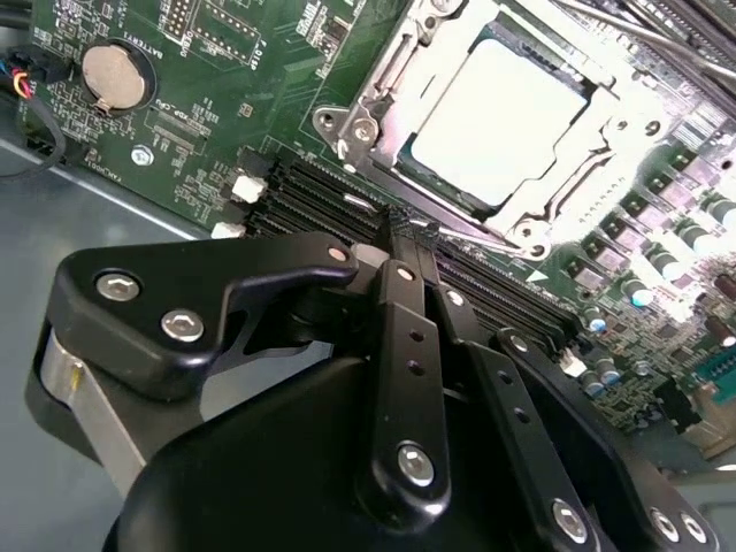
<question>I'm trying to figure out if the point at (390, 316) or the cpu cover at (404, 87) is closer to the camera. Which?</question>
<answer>the point at (390, 316)</answer>
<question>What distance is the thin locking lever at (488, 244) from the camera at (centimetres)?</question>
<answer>17.6 centimetres</answer>
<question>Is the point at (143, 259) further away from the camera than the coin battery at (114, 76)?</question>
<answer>no</answer>
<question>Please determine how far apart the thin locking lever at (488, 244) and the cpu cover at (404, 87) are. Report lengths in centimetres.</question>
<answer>6.8 centimetres</answer>
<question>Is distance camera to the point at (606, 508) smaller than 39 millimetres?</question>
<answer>no</answer>
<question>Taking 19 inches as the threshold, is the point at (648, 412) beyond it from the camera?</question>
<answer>no</answer>
